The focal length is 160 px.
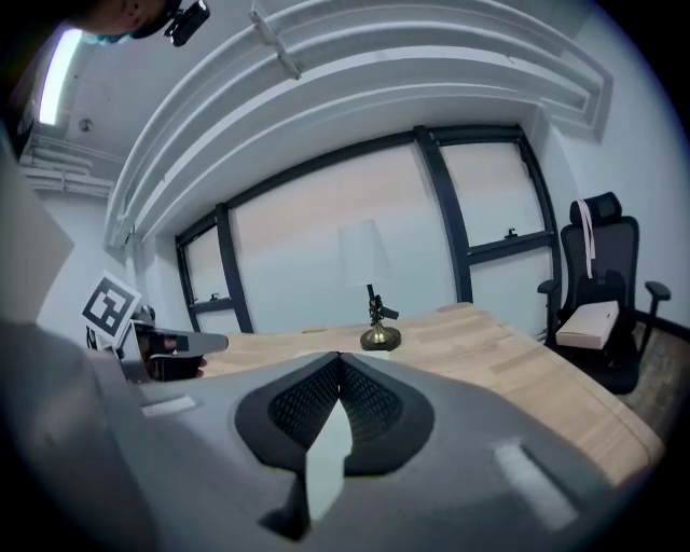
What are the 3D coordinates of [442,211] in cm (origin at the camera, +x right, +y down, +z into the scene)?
(58.1, -36.5, 84.1)

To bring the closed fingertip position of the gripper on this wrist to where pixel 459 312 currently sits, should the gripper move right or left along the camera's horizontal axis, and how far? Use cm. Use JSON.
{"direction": "right", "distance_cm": 43.9}

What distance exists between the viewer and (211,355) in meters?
0.575

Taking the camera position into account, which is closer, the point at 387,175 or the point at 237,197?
the point at 387,175

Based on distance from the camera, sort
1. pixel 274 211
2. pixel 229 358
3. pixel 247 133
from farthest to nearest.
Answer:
pixel 274 211 > pixel 247 133 > pixel 229 358

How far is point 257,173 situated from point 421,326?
1.319 metres

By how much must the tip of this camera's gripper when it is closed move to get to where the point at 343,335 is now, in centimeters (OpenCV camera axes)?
(0.7, 18.4, 49.5)

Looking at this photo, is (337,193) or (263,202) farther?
(263,202)

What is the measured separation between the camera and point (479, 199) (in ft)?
2.584

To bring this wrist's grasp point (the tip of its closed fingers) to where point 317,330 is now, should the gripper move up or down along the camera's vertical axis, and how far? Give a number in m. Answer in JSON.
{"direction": "down", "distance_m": 0.202}

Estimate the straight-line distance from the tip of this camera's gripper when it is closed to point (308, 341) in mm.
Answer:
563

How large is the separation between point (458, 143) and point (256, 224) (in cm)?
155.2

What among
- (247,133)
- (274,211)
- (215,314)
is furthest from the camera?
(215,314)

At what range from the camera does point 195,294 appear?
4.889ft

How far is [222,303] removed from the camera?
4.323ft

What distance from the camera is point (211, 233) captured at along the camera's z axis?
1299mm

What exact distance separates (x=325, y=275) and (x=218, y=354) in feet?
2.440

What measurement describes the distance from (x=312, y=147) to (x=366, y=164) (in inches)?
14.15

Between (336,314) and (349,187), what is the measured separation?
33.16 inches

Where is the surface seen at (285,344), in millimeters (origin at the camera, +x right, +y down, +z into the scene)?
(-239, 290, 620)

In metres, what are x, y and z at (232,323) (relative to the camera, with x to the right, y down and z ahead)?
(-1.052, 0.475, 1.342)

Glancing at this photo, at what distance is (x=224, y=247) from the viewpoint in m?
1.197

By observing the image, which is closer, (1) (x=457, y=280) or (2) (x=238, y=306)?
(1) (x=457, y=280)

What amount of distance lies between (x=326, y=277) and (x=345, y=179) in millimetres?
661

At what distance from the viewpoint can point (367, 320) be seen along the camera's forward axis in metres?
1.033

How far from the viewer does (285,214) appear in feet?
3.616

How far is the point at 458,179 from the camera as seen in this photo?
803 mm
